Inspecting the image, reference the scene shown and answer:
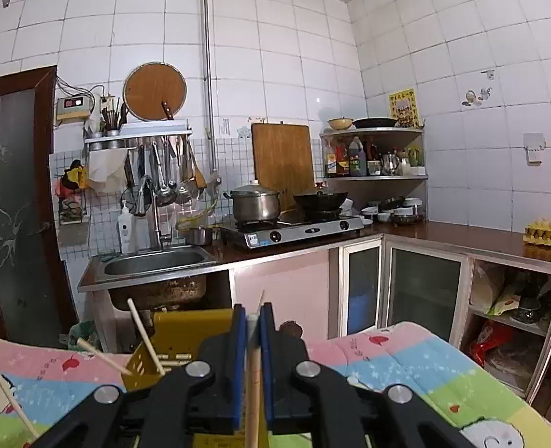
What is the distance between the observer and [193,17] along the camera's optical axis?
1.553m

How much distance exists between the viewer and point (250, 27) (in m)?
1.753

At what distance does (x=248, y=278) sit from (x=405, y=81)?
71.30 inches

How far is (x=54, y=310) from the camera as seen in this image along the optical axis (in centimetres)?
132.2

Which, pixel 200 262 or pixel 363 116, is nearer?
pixel 200 262

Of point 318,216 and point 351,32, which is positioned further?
point 351,32

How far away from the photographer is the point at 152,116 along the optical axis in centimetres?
149.7

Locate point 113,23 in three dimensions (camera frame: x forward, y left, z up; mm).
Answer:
(1314, 951, 1244)

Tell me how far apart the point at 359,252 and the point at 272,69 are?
4.359 feet

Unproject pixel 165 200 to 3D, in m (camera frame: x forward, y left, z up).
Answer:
(1.494, 0.578, 0.128)

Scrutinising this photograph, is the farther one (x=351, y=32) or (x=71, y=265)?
(x=351, y=32)

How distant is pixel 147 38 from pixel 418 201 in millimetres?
2051

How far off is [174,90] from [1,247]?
138.4cm

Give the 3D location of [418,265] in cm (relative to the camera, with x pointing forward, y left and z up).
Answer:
(142.8, -75.7, -21.0)

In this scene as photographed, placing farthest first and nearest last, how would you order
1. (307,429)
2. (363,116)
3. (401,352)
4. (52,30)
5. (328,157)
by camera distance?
(363,116), (328,157), (52,30), (401,352), (307,429)

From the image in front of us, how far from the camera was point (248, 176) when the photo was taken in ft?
5.982

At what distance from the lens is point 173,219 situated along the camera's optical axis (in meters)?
1.587

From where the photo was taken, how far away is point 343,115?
2181 millimetres

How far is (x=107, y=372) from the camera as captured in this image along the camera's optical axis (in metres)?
0.412

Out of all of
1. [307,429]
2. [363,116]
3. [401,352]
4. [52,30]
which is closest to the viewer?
[307,429]

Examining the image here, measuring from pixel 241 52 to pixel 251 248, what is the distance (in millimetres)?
1328

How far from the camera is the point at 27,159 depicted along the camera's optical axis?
119.3 centimetres

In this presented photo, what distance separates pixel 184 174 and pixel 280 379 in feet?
5.329
